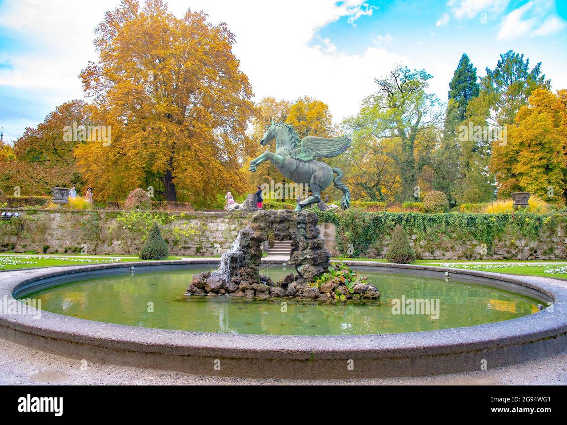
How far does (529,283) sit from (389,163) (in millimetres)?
30418

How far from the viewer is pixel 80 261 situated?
13.1m

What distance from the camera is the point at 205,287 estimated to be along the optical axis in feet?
27.5

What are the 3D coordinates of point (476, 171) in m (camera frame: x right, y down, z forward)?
(20.06, -4.25, 38.07)

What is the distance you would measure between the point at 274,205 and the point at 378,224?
1105 cm

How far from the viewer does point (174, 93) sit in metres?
26.8

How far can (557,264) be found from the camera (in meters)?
15.0

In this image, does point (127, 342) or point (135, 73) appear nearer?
point (127, 342)

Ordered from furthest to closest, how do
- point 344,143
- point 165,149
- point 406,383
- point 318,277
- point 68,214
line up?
point 165,149
point 68,214
point 344,143
point 318,277
point 406,383

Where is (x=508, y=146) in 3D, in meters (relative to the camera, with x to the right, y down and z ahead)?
(20.92, -6.12, 34.04)

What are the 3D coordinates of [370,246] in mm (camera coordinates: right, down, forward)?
(4500, 1742, 18848)

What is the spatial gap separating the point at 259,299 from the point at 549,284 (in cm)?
649

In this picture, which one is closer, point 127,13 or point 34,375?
point 34,375

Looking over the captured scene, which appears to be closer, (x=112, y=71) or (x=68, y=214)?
(x=68, y=214)

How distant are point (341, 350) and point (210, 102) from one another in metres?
26.2

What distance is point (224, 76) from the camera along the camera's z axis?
28389 millimetres

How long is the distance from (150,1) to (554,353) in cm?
3395

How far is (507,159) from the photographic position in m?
34.4

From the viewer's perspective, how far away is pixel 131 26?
82.0 ft

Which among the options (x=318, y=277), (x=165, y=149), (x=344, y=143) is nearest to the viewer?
(x=318, y=277)

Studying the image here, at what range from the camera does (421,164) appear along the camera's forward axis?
37.8 meters

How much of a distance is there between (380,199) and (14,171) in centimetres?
3203

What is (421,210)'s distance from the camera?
92.0 ft
